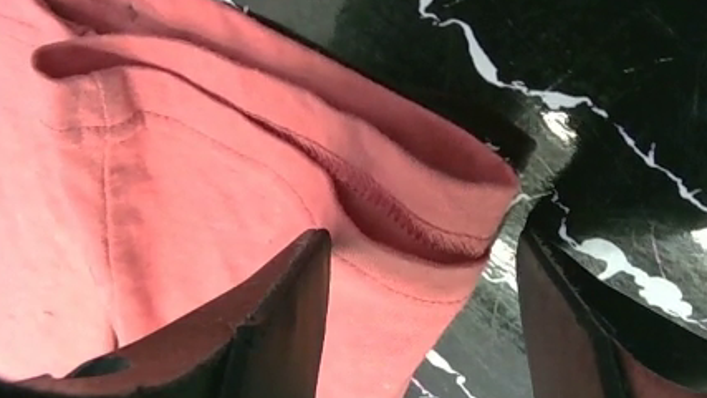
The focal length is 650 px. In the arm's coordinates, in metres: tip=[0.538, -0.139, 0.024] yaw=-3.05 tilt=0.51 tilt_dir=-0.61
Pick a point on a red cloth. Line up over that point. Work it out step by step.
Red cloth: pixel (115, 145)
Where the gripper would land: (421, 245)
Error right in the picture ~ -0.080 m
Error up in the picture ~ 0.013 m
Picture right, in the arm's axes = (cos(yaw), sin(yaw)) = (cos(-3.05), sin(-3.05)) = (-0.996, -0.091)
Picture up, in the arm's axes = (-sin(yaw), cos(yaw)) = (0.091, -0.996)
Move = error right * picture right + error up * picture up = -0.080 * (-0.996, -0.091) + 0.013 * (0.091, -0.996) = (0.081, -0.006) m
Target = tip + move = (0.538, -0.139) + (0.081, -0.006) = (0.619, -0.145) m
Length of the move = sqrt(0.081**2 + (-0.006)**2) = 0.081 m
Lined up before the move (within 0.02 m)? 0.081 >= 0.02, so no
